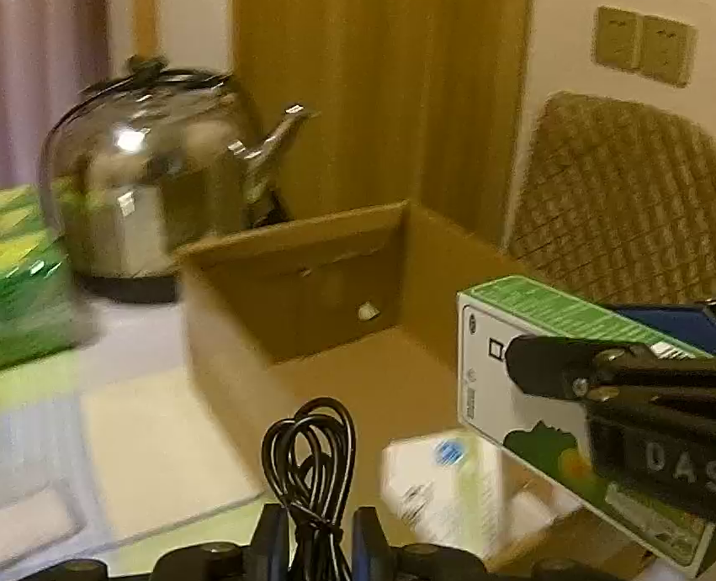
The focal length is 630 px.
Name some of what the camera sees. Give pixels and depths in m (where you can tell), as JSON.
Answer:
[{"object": "tablecloth", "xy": [15, 422], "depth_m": 0.451}, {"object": "coiled cable", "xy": [314, 506]}]

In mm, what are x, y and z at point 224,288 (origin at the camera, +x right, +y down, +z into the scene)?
(-103, -2, 478)

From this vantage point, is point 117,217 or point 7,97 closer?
point 117,217

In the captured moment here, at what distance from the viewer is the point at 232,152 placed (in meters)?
0.63

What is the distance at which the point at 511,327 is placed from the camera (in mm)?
198

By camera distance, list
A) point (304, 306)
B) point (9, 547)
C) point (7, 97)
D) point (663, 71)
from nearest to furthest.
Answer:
point (9, 547)
point (304, 306)
point (663, 71)
point (7, 97)

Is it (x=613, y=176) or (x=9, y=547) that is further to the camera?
(x=613, y=176)

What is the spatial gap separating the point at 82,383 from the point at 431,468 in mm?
321

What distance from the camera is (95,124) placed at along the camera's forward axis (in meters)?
0.59

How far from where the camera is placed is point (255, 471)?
0.41 m

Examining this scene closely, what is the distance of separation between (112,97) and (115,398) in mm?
326

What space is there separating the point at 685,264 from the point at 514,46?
45.0cm

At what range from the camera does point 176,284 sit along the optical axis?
2.018ft

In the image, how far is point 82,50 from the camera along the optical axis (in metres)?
1.31

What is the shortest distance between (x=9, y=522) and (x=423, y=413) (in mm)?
325

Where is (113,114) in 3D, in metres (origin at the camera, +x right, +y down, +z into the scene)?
(-0.246, -0.186, 0.594)

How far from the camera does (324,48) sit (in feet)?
2.56

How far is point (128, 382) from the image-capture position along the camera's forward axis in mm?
510
